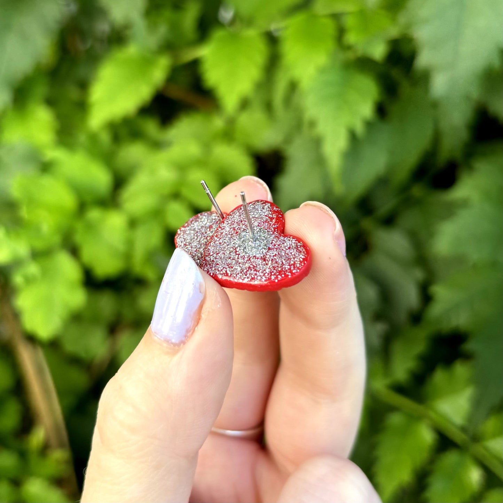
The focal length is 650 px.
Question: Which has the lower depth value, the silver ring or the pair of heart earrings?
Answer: the pair of heart earrings

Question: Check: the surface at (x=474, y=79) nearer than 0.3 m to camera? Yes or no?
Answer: yes

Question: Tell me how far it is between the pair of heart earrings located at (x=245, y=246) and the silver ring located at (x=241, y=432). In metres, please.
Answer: 0.061 m

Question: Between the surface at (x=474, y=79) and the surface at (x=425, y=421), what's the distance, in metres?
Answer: 0.093 m

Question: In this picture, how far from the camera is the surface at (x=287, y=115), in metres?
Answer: 0.184 m

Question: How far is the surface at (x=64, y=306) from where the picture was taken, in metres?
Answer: 0.168 m

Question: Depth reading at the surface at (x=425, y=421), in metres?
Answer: 0.175 m

